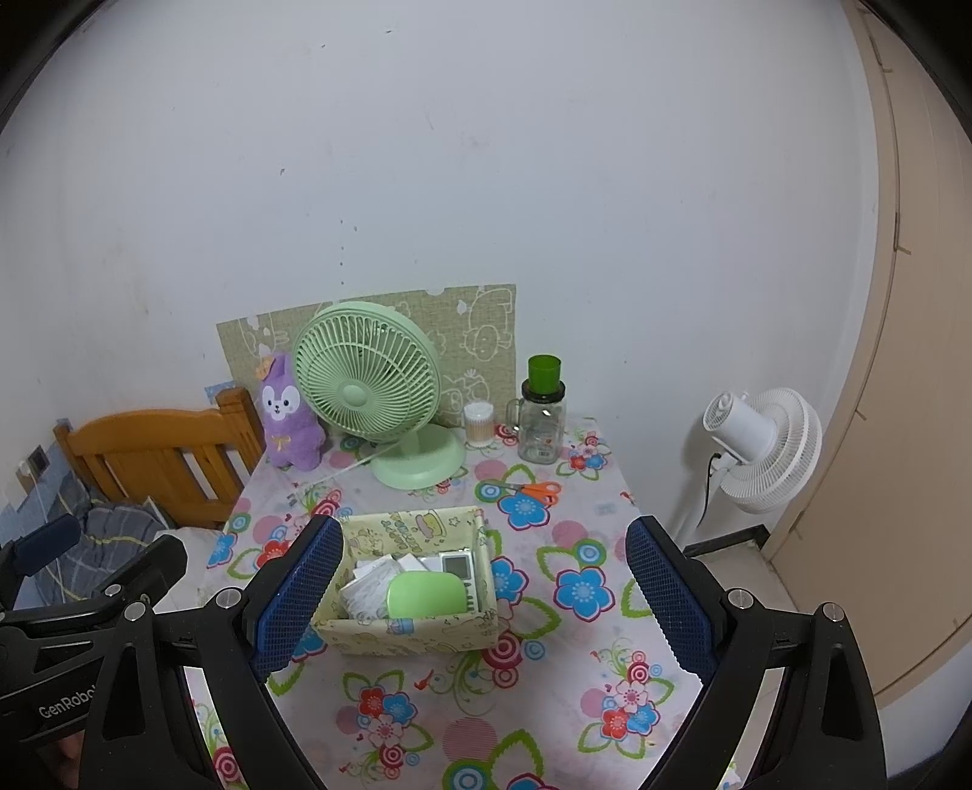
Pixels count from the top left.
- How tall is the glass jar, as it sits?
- Roughly 5 inches.
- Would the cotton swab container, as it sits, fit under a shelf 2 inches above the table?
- No.
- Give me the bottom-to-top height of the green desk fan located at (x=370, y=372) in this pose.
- Roughly 12 inches.
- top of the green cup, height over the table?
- Roughly 7 inches.
